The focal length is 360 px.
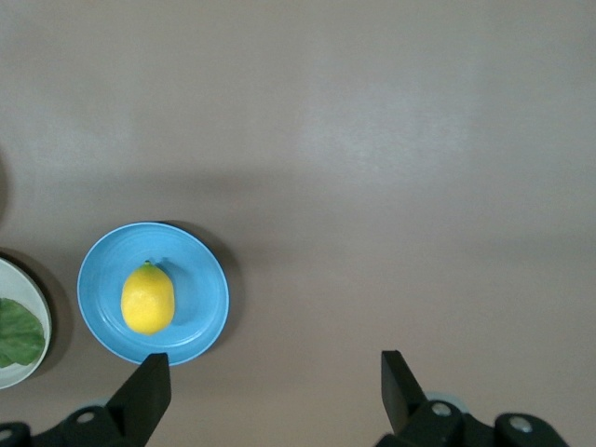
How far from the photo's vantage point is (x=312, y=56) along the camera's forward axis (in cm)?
43.7

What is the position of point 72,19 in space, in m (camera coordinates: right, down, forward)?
(-0.276, -0.249, 0.432)

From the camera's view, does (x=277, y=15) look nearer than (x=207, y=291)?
Yes

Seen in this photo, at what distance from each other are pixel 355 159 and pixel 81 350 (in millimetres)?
469

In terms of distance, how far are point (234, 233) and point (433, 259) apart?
26.8 centimetres

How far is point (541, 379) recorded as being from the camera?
51.3cm

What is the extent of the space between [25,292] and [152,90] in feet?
1.057

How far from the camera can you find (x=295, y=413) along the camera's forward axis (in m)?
0.527

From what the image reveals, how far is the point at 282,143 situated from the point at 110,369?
406mm

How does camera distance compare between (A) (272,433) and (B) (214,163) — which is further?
(A) (272,433)

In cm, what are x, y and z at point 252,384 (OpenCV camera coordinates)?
(-6.8, 23.0, 51.9)

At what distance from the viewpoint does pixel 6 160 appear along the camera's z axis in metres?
0.464

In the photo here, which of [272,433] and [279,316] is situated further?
[272,433]

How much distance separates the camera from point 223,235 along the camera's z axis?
0.479 metres

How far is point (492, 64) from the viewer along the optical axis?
43.6cm

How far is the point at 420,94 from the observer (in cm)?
44.4

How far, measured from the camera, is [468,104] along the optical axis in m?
0.445

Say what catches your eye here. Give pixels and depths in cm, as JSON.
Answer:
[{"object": "beige-pink plate", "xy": [21, 282], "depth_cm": 47.8}, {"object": "yellow lemon", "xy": [148, 298], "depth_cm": 43.1}, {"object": "blue plate", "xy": [201, 277], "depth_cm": 48.1}, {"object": "dark green lettuce", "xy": [17, 333], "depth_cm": 48.6}]
